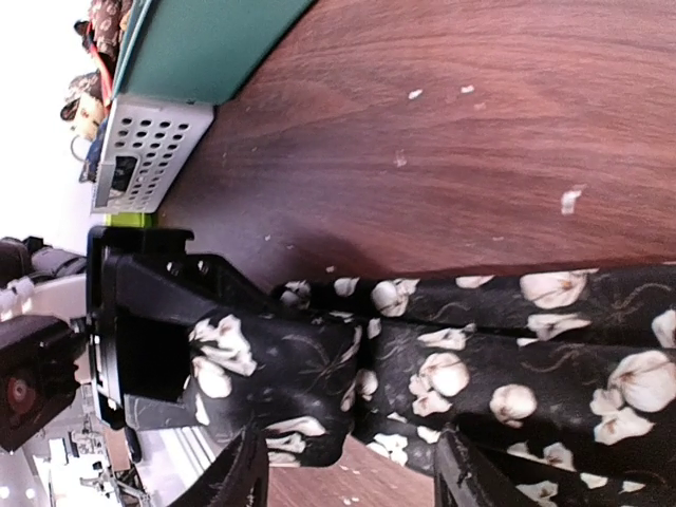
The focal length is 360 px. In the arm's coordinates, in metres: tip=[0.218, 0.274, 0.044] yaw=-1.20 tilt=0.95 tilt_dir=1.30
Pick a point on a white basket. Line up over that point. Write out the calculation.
White basket: pixel (158, 132)
Spot straight below the gripper: (404, 420)
Offset right in the image ≈ -0.197 m
Offset up in the image ≈ 0.164 m
Image right, in the arm's axes = (cos(yaw), sin(yaw)) = (cos(-1.20), sin(-1.20)) = (0.362, -0.932)
Image up, in the arm's axes = (-sin(yaw), cos(yaw)) = (0.932, 0.362)
Move = offset right * image right + offset up * image up = -0.197 * (0.362, -0.932) + 0.164 * (0.932, 0.362) = (0.082, 0.243) m
Target = tip + move = (0.218, 0.274) + (0.082, 0.243) = (0.300, 0.517) m
Distance to move = sqrt(0.082^2 + 0.243^2) = 0.256 m
Lined up to begin with (within 0.02 m)? 0.256 >= 0.02, so no
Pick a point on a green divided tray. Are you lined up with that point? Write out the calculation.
Green divided tray: pixel (188, 50)
Spot straight below the gripper: (404, 420)
Offset right in the image ≈ -0.101 m
Offset up in the image ≈ 0.177 m
Image right, in the arm's axes = (cos(yaw), sin(yaw)) = (cos(-1.20), sin(-1.20)) = (0.362, -0.932)
Image up, in the arm's axes = (-sin(yaw), cos(yaw)) = (0.932, 0.362)
Move = offset right * image right + offset up * image up = -0.101 * (0.362, -0.932) + 0.177 * (0.932, 0.362) = (0.128, 0.158) m
Target = tip + move = (0.218, 0.274) + (0.128, 0.158) = (0.346, 0.432) m
Distance to move = sqrt(0.128^2 + 0.158^2) = 0.203 m
Lined up (within 0.02 m)? 0.203 >= 0.02, so no
